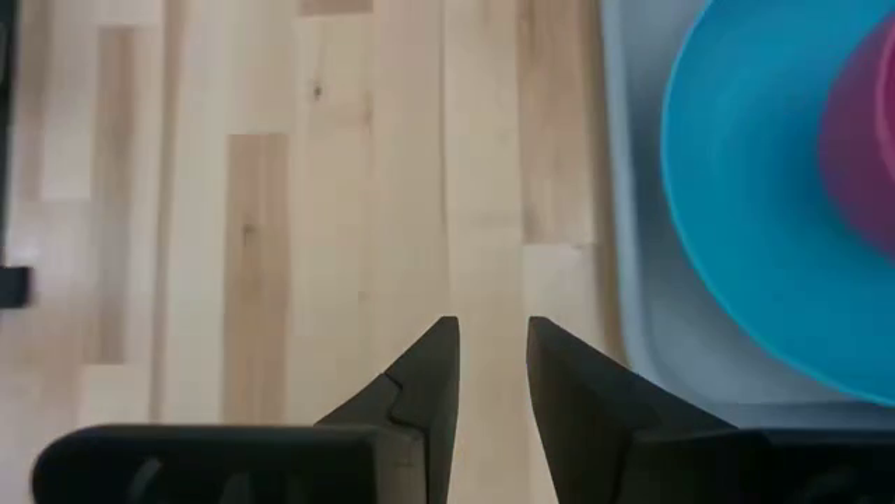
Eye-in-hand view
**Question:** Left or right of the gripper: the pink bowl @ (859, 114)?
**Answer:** right

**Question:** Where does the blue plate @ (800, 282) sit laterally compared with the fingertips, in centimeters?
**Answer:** 17.4 centimeters to the right

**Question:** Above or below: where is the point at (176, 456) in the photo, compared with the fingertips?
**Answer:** below

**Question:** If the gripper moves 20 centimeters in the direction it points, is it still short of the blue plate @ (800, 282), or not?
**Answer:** nope

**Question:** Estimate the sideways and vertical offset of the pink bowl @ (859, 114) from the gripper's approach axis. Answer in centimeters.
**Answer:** 16.0 centimeters to the right and 4.5 centimeters up

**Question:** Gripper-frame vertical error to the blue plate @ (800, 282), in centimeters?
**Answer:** 4.0 centimeters down

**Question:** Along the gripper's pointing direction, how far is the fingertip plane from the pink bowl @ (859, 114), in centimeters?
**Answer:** around 10.1 centimeters

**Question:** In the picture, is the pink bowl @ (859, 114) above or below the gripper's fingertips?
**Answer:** above

